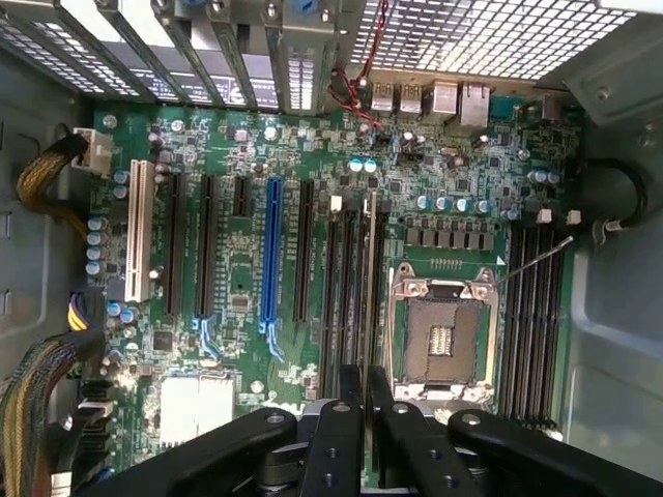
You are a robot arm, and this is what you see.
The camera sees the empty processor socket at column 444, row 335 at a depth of 11 in.
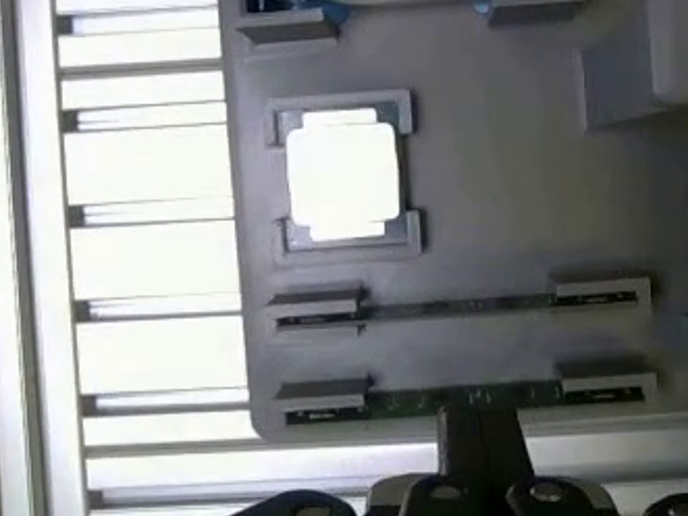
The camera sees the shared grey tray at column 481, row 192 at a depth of 13 in.
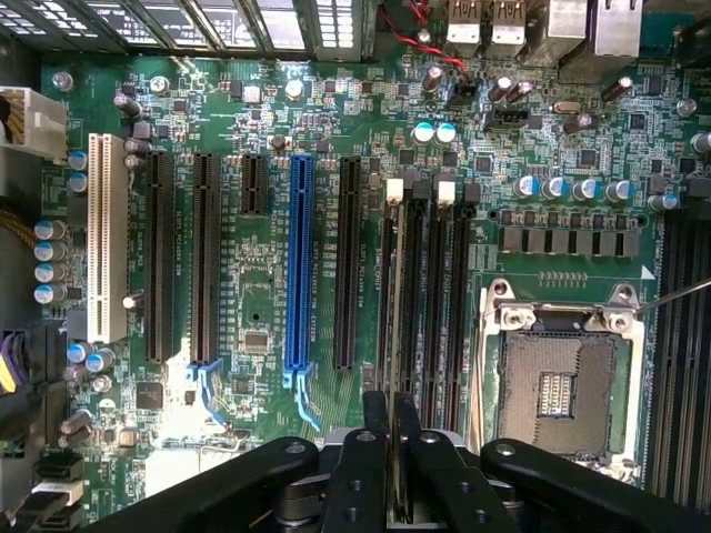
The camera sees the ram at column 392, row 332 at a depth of 7 in.
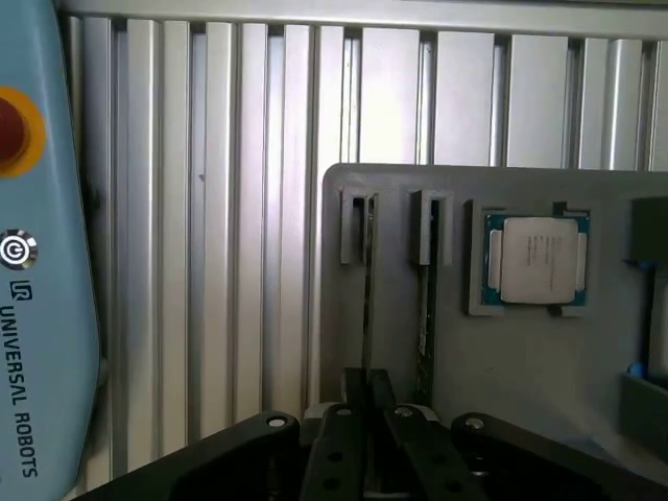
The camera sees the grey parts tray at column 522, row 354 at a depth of 8 in.
